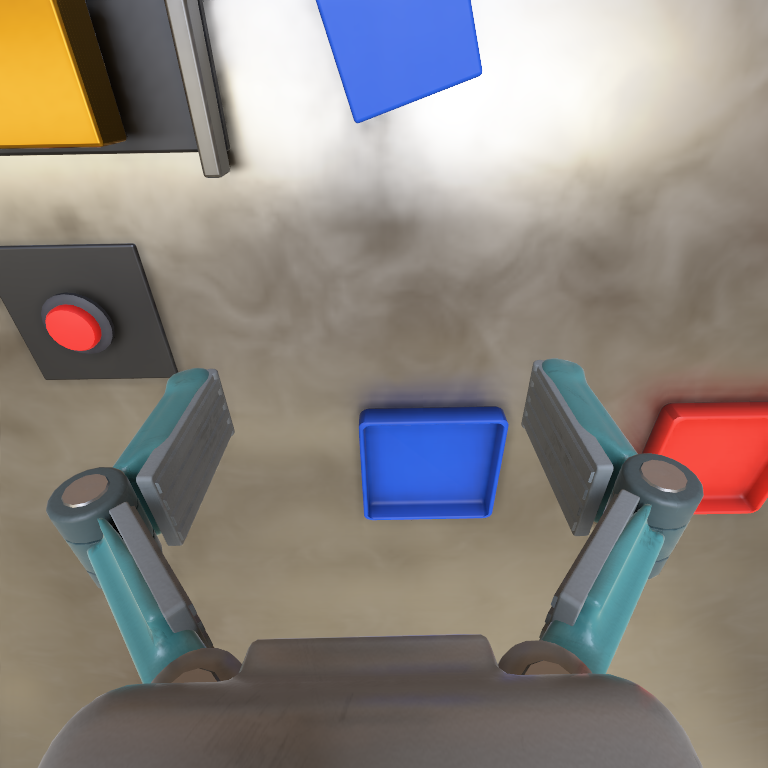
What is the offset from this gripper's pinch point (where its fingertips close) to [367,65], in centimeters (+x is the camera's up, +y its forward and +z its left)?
(15.6, 7.4, 0.6)

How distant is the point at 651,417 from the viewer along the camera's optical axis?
361mm

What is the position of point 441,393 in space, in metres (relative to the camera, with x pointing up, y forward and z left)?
(-0.007, 0.346, -0.045)

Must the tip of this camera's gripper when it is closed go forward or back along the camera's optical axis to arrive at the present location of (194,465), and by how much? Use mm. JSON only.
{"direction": "back", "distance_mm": 21}

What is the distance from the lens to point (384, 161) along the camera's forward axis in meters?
0.252

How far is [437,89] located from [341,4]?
0.055 metres

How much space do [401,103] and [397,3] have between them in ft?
0.124

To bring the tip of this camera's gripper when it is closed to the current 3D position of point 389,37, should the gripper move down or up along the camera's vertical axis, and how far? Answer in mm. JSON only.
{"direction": "up", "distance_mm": 164}

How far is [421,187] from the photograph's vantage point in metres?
0.260

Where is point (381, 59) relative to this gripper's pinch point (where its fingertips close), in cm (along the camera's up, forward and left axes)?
(15.8, 7.3, -0.1)

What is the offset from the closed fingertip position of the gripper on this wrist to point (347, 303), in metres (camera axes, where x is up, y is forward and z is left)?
(0.059, 0.165, 0.022)

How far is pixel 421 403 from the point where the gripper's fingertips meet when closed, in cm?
21.7

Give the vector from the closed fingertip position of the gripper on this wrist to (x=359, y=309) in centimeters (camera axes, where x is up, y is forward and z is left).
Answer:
(5.6, 16.8, 1.4)

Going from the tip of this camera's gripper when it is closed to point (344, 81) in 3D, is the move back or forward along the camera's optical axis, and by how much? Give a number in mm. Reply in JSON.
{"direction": "forward", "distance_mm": 78}

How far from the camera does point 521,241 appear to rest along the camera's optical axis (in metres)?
0.279

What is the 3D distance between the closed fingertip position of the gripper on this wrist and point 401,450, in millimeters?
245

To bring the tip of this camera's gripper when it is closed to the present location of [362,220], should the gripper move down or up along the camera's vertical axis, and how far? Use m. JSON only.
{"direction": "up", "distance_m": 0.104}

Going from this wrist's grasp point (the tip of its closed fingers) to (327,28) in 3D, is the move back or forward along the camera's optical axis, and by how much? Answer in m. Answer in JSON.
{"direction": "forward", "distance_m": 0.067}

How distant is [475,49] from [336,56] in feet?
0.214

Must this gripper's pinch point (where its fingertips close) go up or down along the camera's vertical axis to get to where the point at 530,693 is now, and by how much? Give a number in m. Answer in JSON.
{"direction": "down", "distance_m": 0.030}
